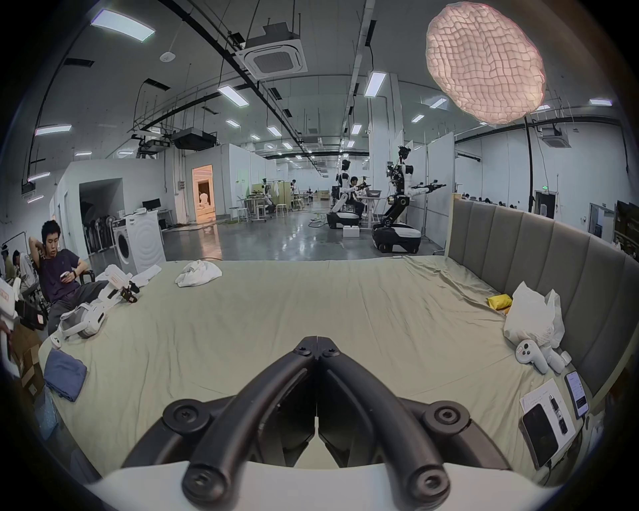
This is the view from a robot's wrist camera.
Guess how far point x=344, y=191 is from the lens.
3.84 m.
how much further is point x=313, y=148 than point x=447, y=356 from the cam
6.34 m.
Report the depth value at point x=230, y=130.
5.71 m.
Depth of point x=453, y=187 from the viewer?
2.02 m.
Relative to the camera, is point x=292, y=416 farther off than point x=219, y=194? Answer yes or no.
No.
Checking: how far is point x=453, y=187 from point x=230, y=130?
7.48 m.
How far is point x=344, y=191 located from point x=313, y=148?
4.13 m.
